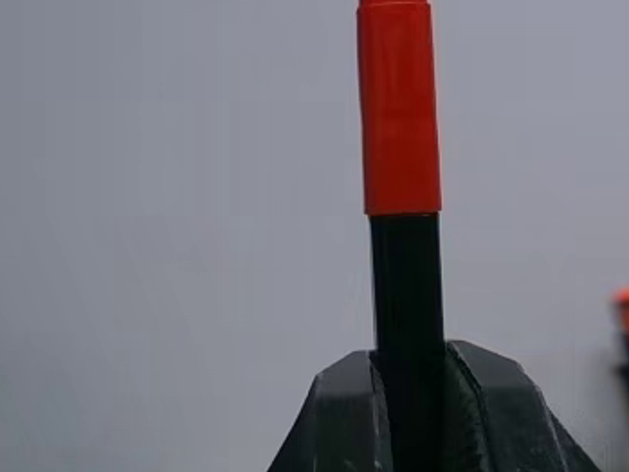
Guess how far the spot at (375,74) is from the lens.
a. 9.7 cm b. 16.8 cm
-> a. 9.7 cm
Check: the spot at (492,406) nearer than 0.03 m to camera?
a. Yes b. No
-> b. No
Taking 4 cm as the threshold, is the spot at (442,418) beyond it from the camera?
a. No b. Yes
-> b. Yes
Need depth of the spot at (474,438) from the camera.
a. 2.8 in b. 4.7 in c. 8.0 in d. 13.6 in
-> a. 2.8 in
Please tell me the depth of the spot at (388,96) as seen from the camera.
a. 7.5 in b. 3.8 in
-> b. 3.8 in
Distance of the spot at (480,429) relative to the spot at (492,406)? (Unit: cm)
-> 0.4 cm
